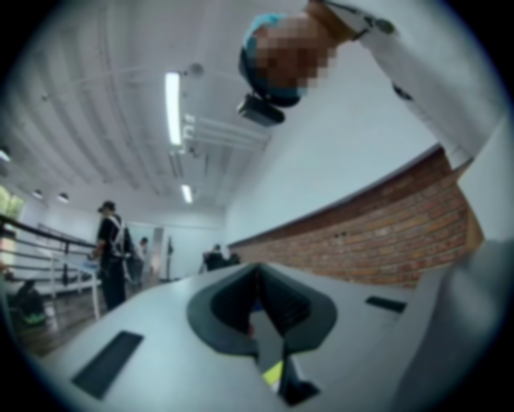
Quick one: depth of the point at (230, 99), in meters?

Looks like 1.67 meters.

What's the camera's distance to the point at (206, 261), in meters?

Depth: 2.84 meters.

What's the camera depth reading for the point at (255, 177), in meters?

Somewhere near 2.46 meters.

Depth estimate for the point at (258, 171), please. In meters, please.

It's roughly 2.29 meters from the lens.

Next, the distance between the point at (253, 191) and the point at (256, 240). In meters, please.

Approximately 1.00 meters.

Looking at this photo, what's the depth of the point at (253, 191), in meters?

Depth: 2.45 meters.

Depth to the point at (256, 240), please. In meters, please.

2.42 meters from the camera.

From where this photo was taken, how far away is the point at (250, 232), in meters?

I'd estimate 2.35 meters.

